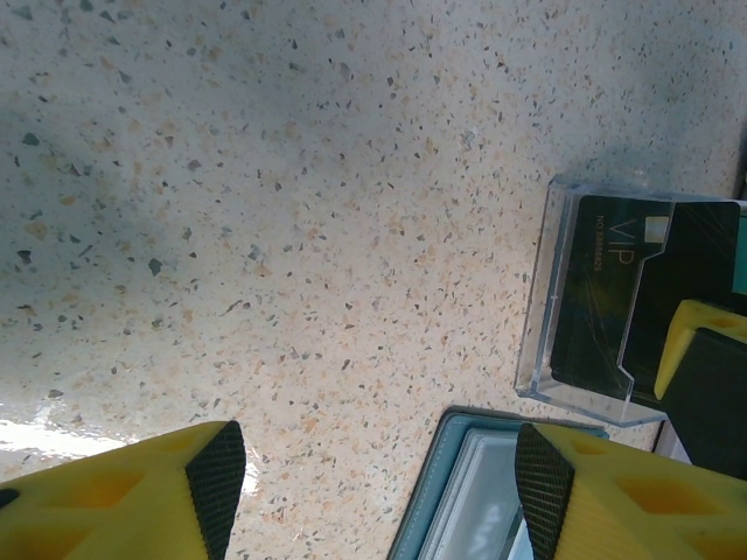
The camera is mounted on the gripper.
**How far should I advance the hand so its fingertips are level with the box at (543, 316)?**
That'd be 12.7 centimetres.

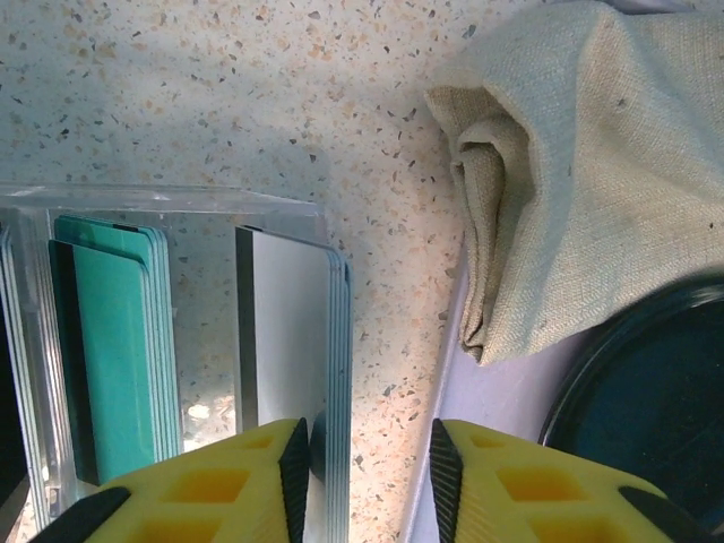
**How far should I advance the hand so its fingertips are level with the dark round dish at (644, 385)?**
That'd be 7.5 centimetres.

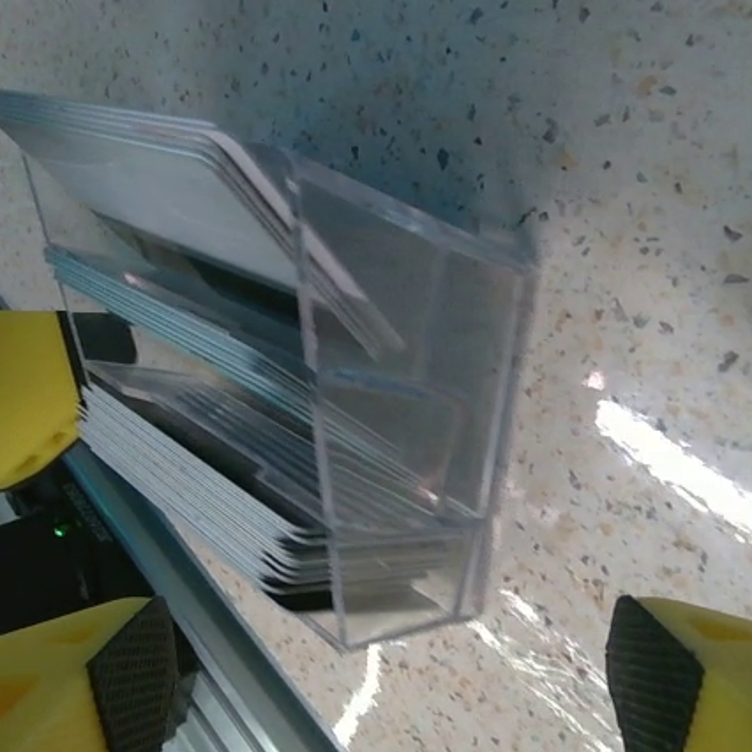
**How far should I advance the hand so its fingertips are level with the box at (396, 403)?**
That'd be 4.7 centimetres.

